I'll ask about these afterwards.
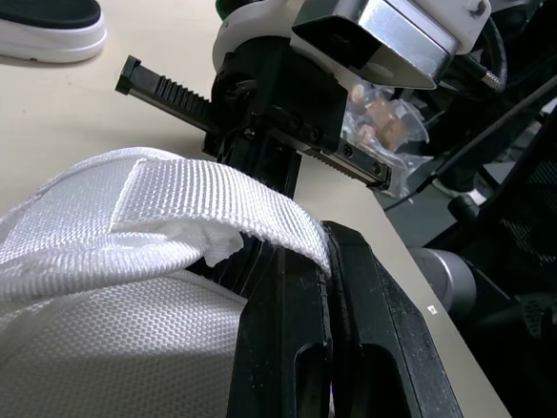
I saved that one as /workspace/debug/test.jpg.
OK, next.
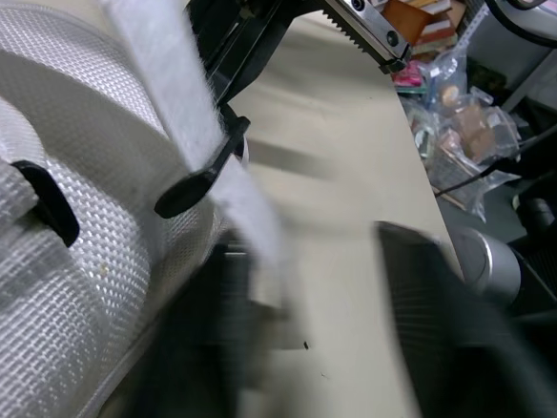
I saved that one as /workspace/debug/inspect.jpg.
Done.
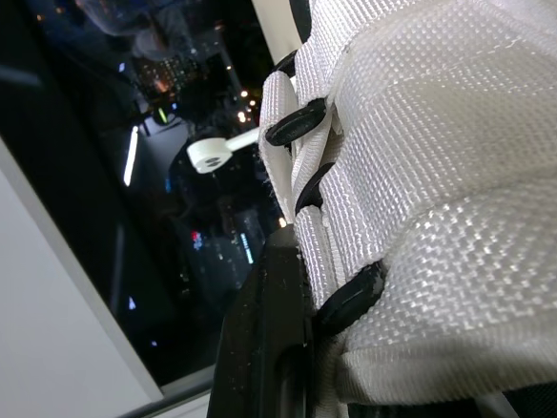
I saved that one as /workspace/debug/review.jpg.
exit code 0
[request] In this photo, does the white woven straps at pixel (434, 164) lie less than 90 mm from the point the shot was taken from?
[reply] yes
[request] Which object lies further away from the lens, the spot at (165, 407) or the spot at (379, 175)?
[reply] spot at (165, 407)
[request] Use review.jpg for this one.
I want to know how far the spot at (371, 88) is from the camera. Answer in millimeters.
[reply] 67
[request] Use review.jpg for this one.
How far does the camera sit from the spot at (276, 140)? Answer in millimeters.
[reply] 88
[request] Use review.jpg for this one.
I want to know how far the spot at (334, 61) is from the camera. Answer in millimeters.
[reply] 78
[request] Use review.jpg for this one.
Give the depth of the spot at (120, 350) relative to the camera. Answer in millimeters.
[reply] 650
